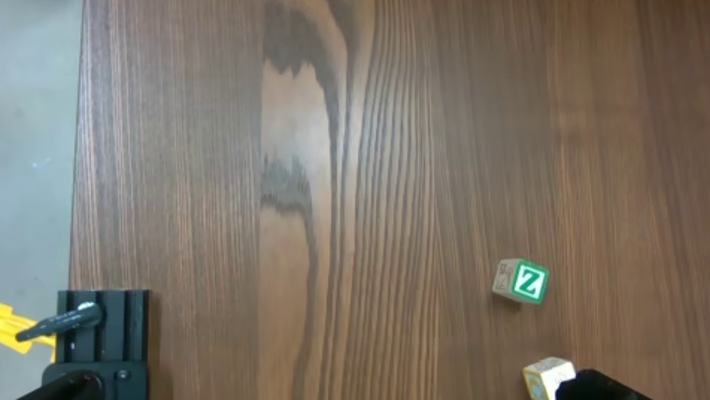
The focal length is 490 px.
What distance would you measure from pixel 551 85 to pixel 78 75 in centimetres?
41.9

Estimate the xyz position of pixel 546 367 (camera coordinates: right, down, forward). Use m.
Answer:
(0.162, 0.142, 0.406)

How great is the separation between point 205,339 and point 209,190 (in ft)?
0.389

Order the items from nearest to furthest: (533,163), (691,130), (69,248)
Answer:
(69,248) < (533,163) < (691,130)

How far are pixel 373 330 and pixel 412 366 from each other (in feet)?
0.147

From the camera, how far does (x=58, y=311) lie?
13.19 inches

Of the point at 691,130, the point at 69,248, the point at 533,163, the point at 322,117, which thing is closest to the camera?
the point at 69,248

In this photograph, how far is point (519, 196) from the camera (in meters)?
0.448

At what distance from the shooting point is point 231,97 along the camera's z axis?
1.335 feet

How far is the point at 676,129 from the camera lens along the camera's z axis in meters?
0.498

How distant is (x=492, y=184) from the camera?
444 mm

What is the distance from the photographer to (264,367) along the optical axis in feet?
1.230

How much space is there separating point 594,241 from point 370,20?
0.952 ft

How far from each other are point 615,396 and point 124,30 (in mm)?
430

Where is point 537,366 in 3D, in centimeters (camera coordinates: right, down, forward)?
(15.7, 14.3, 41.3)

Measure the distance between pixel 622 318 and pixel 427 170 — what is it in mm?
229

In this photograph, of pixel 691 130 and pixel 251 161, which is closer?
pixel 251 161

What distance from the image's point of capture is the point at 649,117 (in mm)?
493

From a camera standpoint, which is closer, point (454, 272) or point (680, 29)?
point (454, 272)

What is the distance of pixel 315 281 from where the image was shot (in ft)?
1.296

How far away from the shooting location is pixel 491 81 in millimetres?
462

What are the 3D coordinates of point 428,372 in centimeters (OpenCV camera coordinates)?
(6.2, 14.5, 40.2)

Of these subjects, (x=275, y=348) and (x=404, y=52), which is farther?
(x=404, y=52)
